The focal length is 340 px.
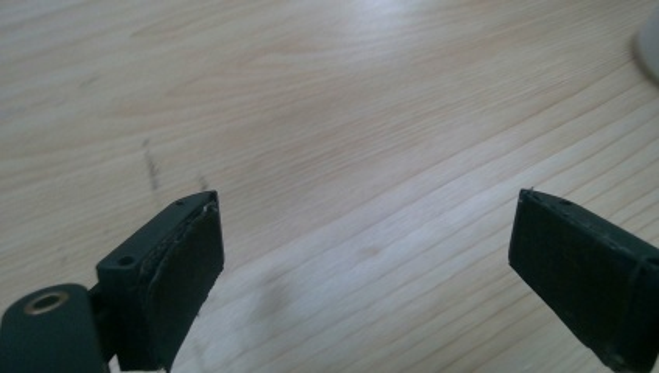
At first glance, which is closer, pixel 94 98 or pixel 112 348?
pixel 112 348

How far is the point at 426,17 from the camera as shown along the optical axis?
0.200m

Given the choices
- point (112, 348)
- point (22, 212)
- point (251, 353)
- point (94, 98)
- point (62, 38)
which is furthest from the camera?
point (62, 38)

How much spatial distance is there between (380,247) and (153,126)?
5.00 inches

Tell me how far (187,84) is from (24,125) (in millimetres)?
84

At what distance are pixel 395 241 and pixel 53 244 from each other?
0.146 meters

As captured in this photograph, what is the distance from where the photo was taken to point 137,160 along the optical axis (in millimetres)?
161

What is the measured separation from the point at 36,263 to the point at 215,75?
11.9 cm

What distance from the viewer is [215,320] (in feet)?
0.420

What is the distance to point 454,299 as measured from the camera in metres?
0.129

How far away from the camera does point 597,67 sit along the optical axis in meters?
0.179

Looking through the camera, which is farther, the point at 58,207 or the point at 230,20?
the point at 230,20

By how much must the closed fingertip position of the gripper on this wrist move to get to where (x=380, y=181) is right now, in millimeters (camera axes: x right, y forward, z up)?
(13, 39, 10)

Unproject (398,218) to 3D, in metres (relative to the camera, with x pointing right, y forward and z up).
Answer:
(0.029, 0.144, -0.014)

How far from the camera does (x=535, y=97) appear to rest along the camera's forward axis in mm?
172

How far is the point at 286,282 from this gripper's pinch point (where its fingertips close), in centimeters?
4.5

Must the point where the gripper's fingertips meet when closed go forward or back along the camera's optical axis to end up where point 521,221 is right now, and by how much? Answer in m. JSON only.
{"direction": "back", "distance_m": 0.022}

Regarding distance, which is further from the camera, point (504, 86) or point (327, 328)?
point (504, 86)

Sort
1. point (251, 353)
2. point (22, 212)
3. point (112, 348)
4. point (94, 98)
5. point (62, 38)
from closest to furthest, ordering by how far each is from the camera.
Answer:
1. point (112, 348)
2. point (251, 353)
3. point (22, 212)
4. point (94, 98)
5. point (62, 38)

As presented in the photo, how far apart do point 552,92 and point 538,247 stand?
124mm

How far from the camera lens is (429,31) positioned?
0.194 metres

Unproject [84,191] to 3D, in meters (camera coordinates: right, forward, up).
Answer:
(-0.113, 0.154, -0.002)

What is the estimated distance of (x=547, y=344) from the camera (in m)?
0.121

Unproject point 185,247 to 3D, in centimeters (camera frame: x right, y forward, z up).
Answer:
(-3.3, 7.7, -1.4)

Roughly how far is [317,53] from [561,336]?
0.172 metres

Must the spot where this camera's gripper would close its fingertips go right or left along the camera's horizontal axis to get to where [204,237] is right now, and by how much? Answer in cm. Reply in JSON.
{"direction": "left", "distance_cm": 4.2}

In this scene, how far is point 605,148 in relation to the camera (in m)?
0.157
